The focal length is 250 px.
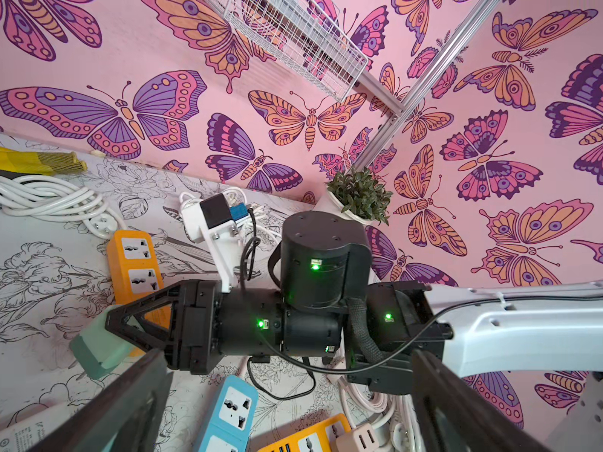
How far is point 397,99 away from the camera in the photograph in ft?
2.567

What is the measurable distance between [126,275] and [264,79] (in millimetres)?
467

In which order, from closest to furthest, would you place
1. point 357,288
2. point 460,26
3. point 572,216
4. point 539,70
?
point 357,288 → point 572,216 → point 539,70 → point 460,26

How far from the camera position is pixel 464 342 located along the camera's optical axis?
0.193 meters

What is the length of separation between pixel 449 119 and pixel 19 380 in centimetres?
98.1

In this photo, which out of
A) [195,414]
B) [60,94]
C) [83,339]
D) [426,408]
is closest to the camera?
[426,408]

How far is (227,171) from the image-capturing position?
673 mm

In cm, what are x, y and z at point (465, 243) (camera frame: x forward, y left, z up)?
(70.7, -44.3, -4.3)

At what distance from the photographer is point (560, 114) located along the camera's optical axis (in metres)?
0.602

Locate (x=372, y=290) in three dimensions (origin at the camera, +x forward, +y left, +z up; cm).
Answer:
(23.1, -6.3, -5.4)

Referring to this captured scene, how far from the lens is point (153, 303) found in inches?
8.22

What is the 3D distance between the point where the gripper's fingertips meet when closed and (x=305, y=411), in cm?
34.8

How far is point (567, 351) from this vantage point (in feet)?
0.644

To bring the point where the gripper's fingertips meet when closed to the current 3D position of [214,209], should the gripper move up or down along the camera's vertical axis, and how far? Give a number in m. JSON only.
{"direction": "up", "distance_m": 0.063}

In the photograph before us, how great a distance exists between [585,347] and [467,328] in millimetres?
83

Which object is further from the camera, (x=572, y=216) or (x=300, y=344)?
(x=572, y=216)

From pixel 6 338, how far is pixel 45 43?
1.292 ft

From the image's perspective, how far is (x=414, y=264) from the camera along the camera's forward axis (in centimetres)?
79.3

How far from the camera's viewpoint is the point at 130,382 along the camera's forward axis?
76 mm

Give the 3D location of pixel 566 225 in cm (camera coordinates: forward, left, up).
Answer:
(58.1, -58.1, 0.2)

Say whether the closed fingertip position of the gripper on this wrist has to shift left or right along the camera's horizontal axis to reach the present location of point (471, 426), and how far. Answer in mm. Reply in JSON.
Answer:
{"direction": "right", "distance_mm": 48}

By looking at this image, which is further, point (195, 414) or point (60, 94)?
point (60, 94)

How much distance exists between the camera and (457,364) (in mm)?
197

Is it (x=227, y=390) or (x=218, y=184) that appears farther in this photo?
(x=218, y=184)

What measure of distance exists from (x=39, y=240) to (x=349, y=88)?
2.003 ft

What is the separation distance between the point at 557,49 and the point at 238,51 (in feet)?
2.433

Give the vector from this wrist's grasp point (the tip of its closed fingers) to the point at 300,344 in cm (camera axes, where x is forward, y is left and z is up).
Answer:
(9.9, -0.2, -3.6)
